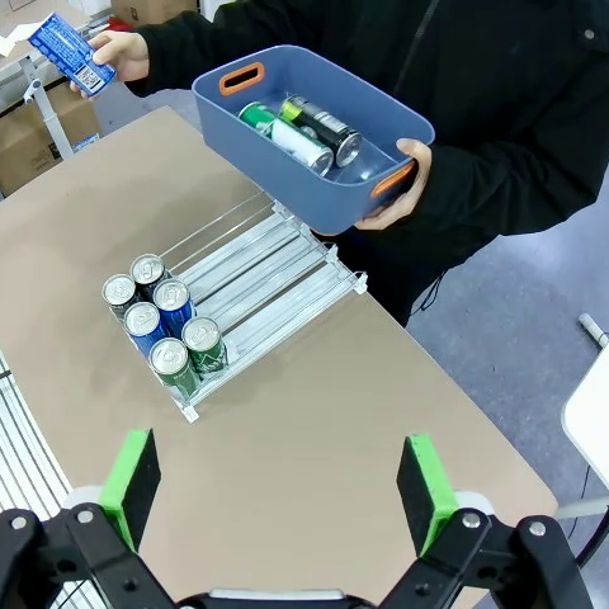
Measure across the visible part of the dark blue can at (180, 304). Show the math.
Physical span ≈ 4.7 cm
Opposite edges: (161, 314), (191, 300)
Apparent span = √((191 - 161)² + (314 - 300)²) = 33 px
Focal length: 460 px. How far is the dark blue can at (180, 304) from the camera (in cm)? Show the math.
Distance = focal length · physical span / apparent span = 460 · 4.7 / 33 = 65.5 cm
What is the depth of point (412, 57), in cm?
55.7
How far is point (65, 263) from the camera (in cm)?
82.8
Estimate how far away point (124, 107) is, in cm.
230.9
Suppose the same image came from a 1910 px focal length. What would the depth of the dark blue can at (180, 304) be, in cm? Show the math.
Distance = focal length · physical span / apparent span = 1910 · 4.7 / 33 = 272.0 cm
